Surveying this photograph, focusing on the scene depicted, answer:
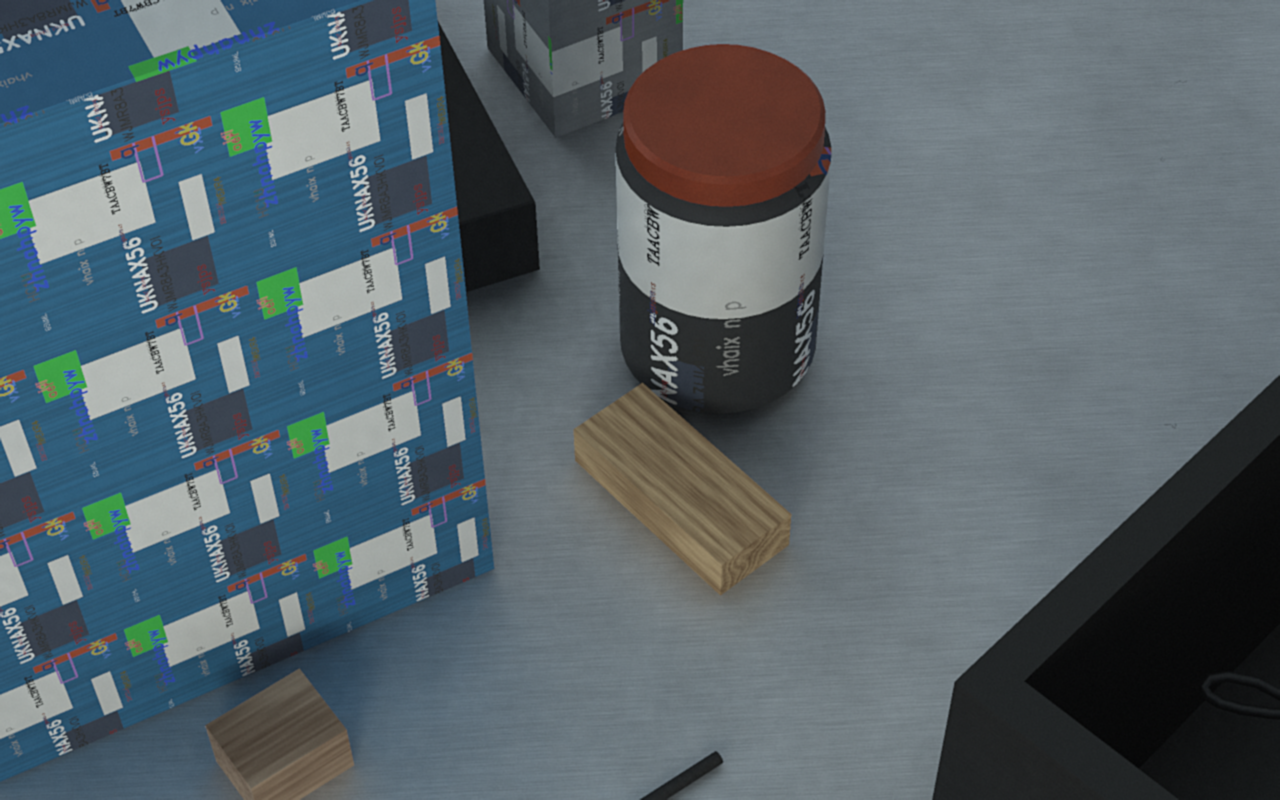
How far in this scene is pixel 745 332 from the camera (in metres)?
0.83

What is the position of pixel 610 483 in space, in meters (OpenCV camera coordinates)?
(-0.011, 0.032, 0.843)

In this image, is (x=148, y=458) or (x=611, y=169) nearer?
(x=148, y=458)

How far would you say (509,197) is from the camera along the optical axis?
891mm

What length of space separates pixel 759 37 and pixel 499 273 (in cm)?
18.8

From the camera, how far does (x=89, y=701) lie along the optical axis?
762 millimetres

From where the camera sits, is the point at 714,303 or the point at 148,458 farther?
the point at 714,303

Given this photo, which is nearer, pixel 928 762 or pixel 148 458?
pixel 148 458

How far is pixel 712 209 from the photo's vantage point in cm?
78.3

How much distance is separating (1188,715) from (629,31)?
14.72 inches

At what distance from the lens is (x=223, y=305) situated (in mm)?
657

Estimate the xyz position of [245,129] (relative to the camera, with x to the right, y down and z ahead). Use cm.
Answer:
(-10.9, -7.5, 61.2)

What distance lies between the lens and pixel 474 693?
0.79 metres

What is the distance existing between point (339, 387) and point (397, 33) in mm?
139

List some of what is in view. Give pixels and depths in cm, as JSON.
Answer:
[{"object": "block", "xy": [281, 742], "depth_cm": 75.2}]

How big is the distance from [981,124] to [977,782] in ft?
1.40

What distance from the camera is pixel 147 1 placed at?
1.973 ft

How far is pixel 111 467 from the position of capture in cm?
68.4
